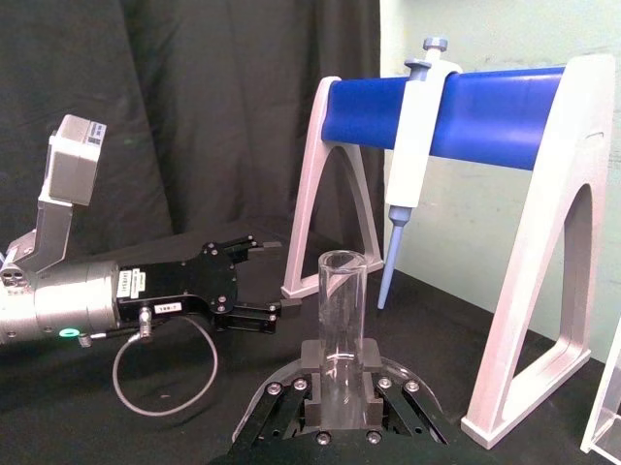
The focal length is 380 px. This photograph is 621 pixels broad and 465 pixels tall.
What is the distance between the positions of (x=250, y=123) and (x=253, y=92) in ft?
0.195

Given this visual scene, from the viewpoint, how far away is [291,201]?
852mm

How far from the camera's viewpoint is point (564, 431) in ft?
1.020

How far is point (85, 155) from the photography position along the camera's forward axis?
0.723 feet

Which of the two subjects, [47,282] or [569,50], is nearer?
[47,282]

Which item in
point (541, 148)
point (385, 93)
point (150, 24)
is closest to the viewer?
point (541, 148)

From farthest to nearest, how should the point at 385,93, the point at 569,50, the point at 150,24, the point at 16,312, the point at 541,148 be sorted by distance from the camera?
the point at 150,24
the point at 569,50
the point at 385,93
the point at 16,312
the point at 541,148

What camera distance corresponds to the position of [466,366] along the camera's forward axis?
1.281 feet

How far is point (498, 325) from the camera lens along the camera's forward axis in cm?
28.0

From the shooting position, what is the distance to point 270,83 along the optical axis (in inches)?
29.66

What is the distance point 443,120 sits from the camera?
0.318 metres

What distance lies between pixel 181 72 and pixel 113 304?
1.695 ft

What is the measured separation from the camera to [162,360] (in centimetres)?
40.6

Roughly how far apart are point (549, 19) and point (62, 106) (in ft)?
2.501

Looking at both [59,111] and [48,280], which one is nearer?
[48,280]

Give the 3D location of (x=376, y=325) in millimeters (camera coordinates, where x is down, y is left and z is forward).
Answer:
(112, -81, 463)

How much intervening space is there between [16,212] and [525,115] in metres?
0.710

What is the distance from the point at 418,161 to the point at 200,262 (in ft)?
0.690

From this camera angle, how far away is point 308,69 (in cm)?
77.6

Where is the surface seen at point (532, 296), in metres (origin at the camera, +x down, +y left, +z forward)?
(0.044, -0.153, 0.262)

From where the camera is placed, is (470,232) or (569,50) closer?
(569,50)

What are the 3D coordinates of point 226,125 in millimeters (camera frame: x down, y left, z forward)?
(-210, 163, 743)

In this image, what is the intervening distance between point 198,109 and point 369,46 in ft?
1.221
